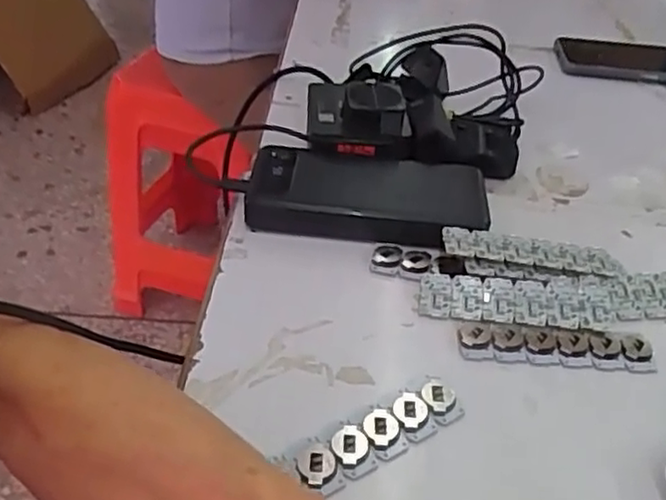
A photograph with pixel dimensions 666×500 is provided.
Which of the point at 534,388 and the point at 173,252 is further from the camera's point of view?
the point at 173,252

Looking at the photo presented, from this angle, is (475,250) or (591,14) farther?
(591,14)

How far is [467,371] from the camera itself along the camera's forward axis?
35.2cm

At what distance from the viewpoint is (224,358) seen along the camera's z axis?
350 mm

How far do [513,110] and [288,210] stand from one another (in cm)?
24.3

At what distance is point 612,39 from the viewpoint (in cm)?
73.8

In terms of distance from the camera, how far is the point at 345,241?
1.418 ft

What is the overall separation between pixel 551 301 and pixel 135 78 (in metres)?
0.998

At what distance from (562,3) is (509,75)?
0.438m

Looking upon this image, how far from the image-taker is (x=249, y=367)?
34.7cm

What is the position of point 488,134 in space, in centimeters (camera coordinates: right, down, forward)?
(12.1, -8.9, 52.7)

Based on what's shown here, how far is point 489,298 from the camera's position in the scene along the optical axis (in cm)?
38.5

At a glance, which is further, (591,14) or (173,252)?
(173,252)

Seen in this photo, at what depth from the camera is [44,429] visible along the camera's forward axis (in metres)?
0.266

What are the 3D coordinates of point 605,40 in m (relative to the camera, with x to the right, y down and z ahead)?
(0.297, -0.227, 0.735)

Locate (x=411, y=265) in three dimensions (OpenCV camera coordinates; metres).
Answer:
(0.048, 0.010, 0.414)

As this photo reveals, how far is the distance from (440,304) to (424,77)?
0.247 metres

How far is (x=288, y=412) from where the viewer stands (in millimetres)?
322

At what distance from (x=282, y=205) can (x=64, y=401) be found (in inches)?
7.69

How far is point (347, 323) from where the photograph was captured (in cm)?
37.6

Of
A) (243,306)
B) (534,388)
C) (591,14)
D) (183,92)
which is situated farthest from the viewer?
(183,92)

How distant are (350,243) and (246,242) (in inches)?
2.59

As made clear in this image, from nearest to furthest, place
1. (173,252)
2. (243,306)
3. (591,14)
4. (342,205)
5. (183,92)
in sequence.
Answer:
(243,306), (342,205), (591,14), (183,92), (173,252)
